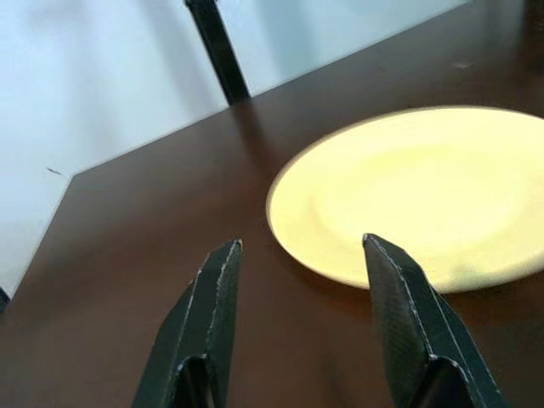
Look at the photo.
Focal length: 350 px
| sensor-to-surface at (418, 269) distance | 84 millimeters. |
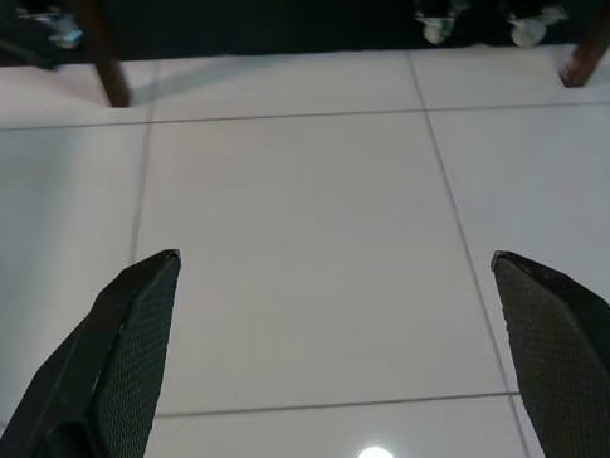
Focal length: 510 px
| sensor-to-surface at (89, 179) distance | 854 millimeters. |
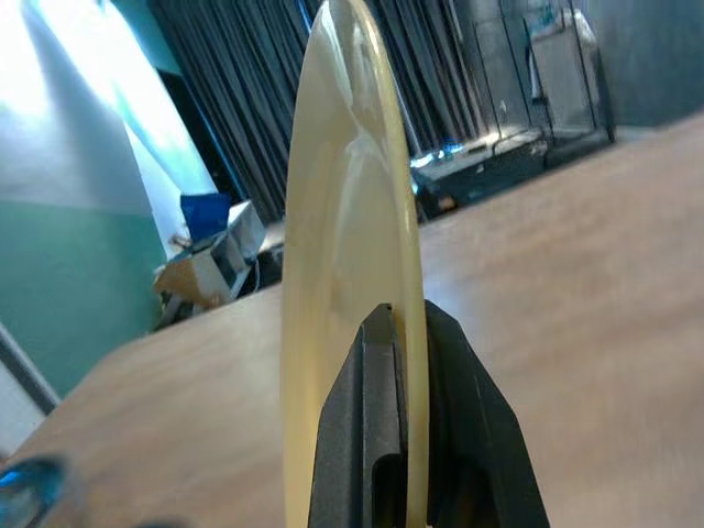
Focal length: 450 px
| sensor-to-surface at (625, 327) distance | 282 millimeters. |
